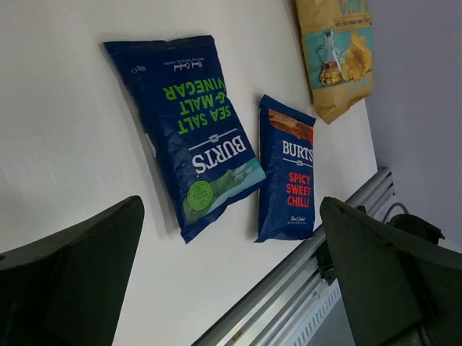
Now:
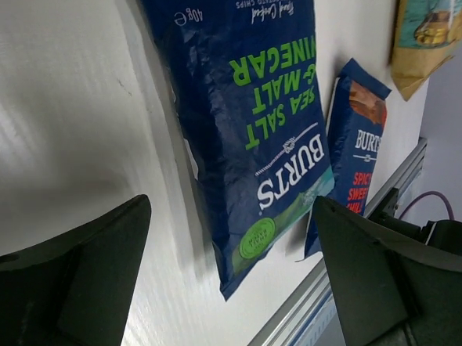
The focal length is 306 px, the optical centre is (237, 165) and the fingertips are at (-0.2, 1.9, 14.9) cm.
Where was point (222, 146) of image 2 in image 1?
[163, 131]
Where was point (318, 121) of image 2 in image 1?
[237, 128]
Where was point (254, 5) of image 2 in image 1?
[175, 63]
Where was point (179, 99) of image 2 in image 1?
[140, 110]
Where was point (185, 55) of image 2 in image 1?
[139, 86]
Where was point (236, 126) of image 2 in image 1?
[171, 121]
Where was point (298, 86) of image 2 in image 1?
[213, 104]
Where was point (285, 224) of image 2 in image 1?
[221, 190]
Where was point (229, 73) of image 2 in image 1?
[163, 94]
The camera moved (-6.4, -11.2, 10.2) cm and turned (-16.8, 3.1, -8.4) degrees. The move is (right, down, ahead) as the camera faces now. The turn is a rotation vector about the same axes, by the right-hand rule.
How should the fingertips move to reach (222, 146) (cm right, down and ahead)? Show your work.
In image 1: (163, 131)
Lens distortion: small
With the camera's turn undone = (163, 131) rotated by (16.8, -3.1, 8.4) degrees = (151, 20)
Disparity in y = 20 − 146 = -126 px
Pixels from centre = 20 − 165 = -145 px
Depth = (focal length × move down − pixels from centre × move ahead) ÷ disparity = (306 × (-11.2) − (-145) × 10.2) ÷ (-126) = (-3427.2 − (-1479)) ÷ (-126) = -1948.2 ÷ (-126) = 15.5 cm
Right of the camera = (x − centre x) × depth ÷ focal length = (222 − 237) × 15.5 ÷ 306 = -0.8 cm
Down from the camera = (y − centre y) × depth ÷ focal length = (146 − 165) × 15.5 ÷ 306 = -1.0 cm
From the fingertips = (right, down, depth) − fingertips = (-0.8, -1.0, 15.5) − (-0.2, 1.9, 14.9) = (-0.6, -2.9, 0.6) cm
Would closing now pinch that exact spot? no
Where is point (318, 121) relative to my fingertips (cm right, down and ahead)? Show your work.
In image 1: (237, 128)
Lens distortion: small
With the camera's turn undone = (237, 128) rotated by (16.8, -3.1, 8.4) degrees = (233, 30)
Disparity in y = 30 − 121 = -91 px
Pixels from centre = 30 − 165 = -135 px
Depth = (focal length × move down − pixels from centre × move ahead) ÷ disparity = (306 × (-11.2) − (-135) × 10.2) ÷ (-91) = (-3427.2 − (-1377)) ÷ (-91) = -2050.2 ÷ (-91) = 22.5 cm
Right of the camera = (x − centre x) × depth ÷ focal length = (318 − 237) × 22.5 ÷ 306 = 6.0 cm
Down from the camera = (y − centre y) × depth ÷ focal length = (121 − 165) × 22.5 ÷ 306 = -3.2 cm
From the fingertips = (right, down, depth) − fingertips = (6.0, -3.2, 22.5) − (-0.2, 1.9, 14.9) = (6.2, -5.1, 7.6) cm
Would closing now pinch that exact spot? no
